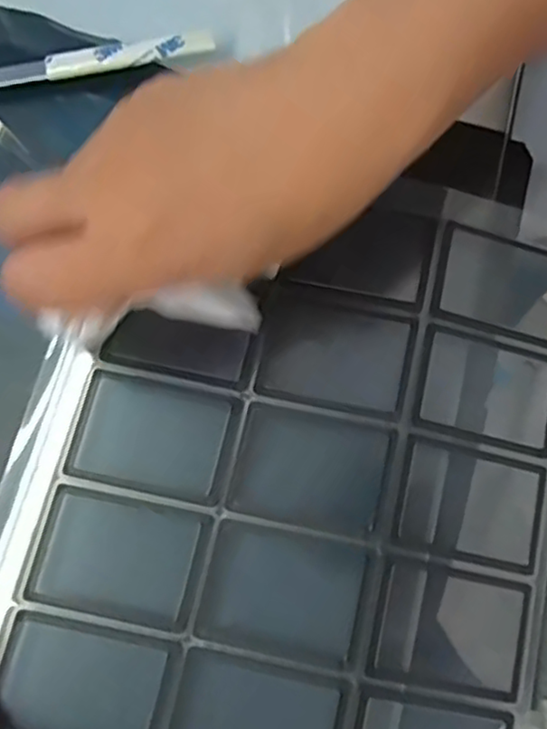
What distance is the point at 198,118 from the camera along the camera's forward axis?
20.7cm

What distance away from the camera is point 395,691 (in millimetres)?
227

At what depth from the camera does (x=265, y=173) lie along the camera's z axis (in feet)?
0.69

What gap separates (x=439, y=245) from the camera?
0.27 meters

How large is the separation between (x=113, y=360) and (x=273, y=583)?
11.1cm

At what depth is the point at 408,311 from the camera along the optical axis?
261mm

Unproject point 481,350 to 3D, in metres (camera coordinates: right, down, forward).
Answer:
(0.087, -0.006, 0.259)

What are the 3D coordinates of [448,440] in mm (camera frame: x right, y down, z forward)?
(71, 30, 251)

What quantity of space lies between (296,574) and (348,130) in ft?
0.57

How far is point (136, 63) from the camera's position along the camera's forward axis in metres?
0.30

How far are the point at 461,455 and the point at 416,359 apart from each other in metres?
0.04

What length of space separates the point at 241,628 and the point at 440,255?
16.8 cm

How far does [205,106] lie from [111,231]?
0.162 feet

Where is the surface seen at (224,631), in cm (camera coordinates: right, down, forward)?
(-1.7, 10.0, 24.3)

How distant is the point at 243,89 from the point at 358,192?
0.05 metres

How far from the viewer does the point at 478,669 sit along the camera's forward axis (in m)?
0.38

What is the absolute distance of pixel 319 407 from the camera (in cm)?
25.8

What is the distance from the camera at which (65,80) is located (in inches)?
12.11
